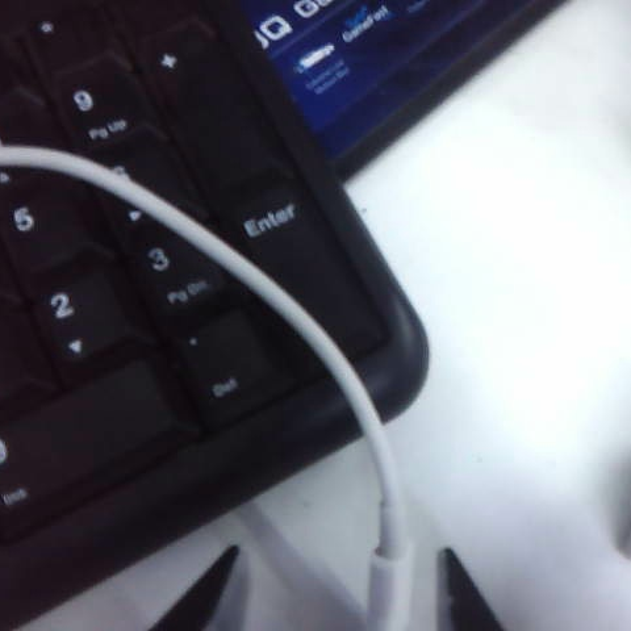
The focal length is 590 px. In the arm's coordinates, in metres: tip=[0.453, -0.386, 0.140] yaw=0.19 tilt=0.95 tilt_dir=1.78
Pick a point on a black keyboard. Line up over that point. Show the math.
Black keyboard: at (141, 397)
Going straight down, the gripper lands at: (360, 567)
Error right in the picture ~ -0.037 m
Error up in the picture ~ 0.025 m
Picture right, in the arm's axes = (cos(yaw), sin(yaw)) = (cos(0.19), sin(0.19)) = (0.982, 0.189)
Picture up, in the arm's axes = (-sin(yaw), cos(yaw)) = (-0.189, 0.982)
Move = error right * picture right + error up * picture up = -0.037 * (0.982, 0.189) + 0.025 * (-0.189, 0.982) = (-0.041, 0.018) m
New position = tip + move = (0.453, -0.386) + (-0.041, 0.018) = (0.412, -0.368) m
Distance to move = sqrt((-0.041)**2 + 0.018**2) = 0.045 m
Already lined up (within 0.02 m)? 0.045 >= 0.02, so no
